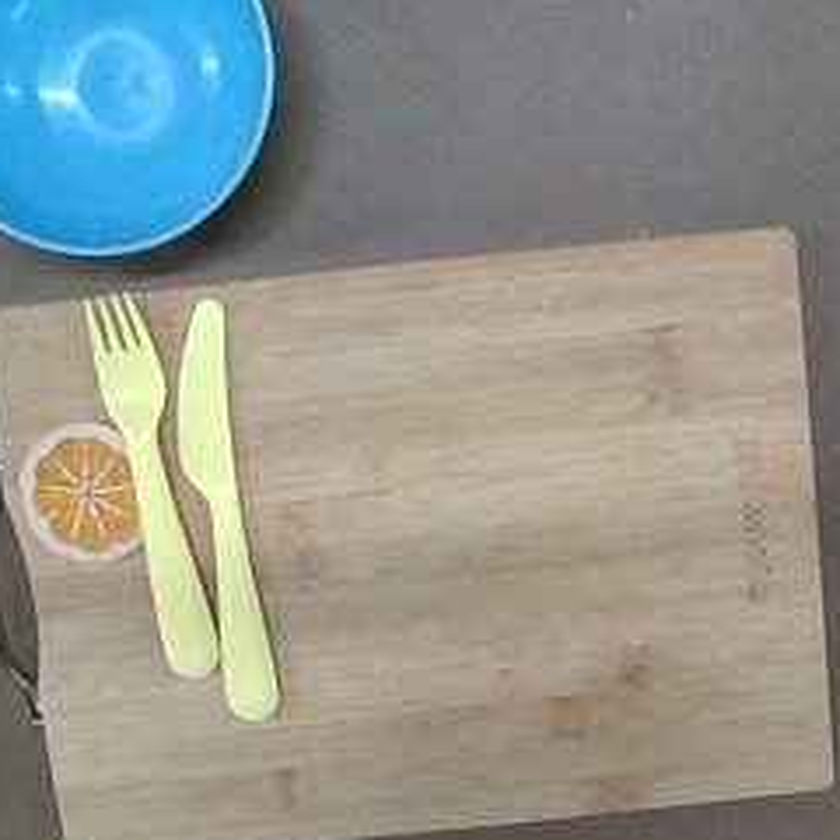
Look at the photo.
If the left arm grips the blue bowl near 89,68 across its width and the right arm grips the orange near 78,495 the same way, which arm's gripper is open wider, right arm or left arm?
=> left arm
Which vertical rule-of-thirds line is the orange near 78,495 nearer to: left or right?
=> left
